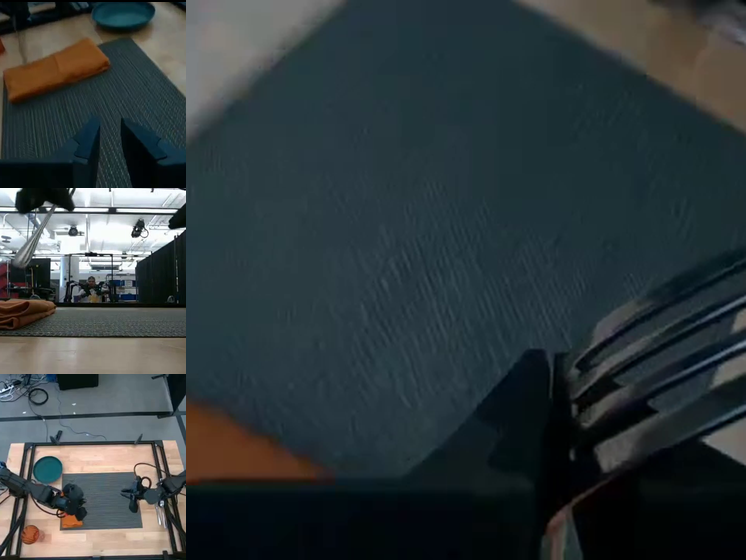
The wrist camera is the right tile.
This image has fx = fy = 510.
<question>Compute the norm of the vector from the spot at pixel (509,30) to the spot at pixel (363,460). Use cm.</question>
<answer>32.7 centimeters.</answer>
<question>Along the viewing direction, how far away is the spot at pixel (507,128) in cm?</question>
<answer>35.3 centimeters.</answer>
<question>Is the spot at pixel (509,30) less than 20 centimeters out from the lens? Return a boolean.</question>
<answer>False</answer>
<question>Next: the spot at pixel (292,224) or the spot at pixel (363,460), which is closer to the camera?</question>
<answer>The spot at pixel (363,460).</answer>
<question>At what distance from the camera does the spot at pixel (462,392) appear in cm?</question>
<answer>27.5 centimeters.</answer>
